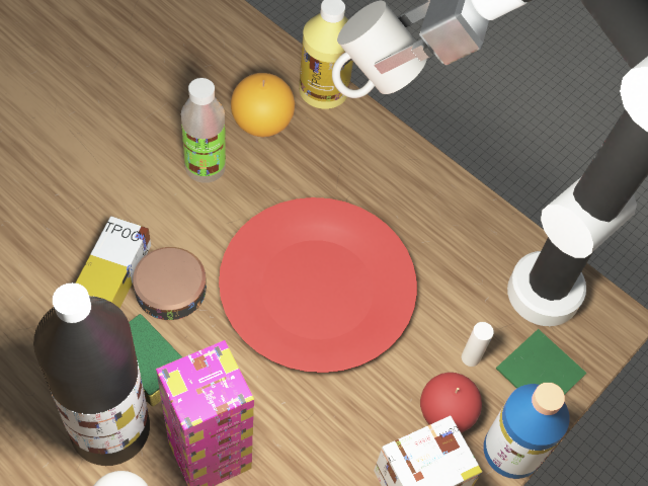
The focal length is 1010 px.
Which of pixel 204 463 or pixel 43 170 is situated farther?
pixel 43 170

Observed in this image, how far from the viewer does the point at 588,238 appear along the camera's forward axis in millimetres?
1057

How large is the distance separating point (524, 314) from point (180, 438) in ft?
1.530

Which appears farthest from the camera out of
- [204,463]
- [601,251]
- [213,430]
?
[601,251]

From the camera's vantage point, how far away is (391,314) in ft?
3.981

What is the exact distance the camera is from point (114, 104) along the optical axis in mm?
1360

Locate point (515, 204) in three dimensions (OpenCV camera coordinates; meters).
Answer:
(0.461, -0.094, 2.435)

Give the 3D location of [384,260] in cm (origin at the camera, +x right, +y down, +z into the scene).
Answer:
(7.5, 2.2, 125.4)

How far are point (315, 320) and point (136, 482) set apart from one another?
11.52 inches

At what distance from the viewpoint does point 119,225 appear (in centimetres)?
121.7

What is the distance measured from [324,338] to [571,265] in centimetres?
29.8

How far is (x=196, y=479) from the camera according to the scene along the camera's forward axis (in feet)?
3.473

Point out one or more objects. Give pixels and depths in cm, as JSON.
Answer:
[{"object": "cylinder", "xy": [477, 343], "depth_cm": 115.0}, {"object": "tile", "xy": [541, 365], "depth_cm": 120.5}, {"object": "can", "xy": [169, 282], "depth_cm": 119.0}, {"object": "bottle", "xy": [323, 57], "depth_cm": 129.4}]

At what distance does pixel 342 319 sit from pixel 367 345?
0.049 m

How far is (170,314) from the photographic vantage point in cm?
118.6

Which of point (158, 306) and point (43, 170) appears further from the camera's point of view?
point (43, 170)

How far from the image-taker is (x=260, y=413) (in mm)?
1153

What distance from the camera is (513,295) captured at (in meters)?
1.231
